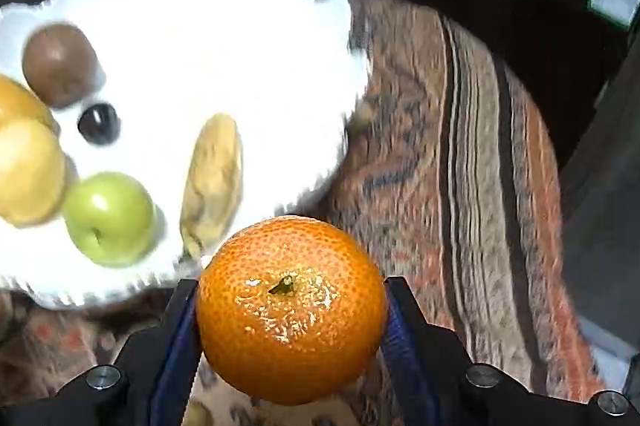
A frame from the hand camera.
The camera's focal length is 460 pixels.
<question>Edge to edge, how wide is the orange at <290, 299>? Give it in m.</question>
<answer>0.042</answer>
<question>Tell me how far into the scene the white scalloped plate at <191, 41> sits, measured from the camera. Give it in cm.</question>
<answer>32.7</answer>
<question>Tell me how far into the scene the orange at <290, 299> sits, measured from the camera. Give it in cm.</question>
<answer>9.3</answer>
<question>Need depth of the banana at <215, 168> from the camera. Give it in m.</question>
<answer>0.233</answer>
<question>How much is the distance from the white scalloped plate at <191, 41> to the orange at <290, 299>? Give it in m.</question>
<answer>0.274</answer>
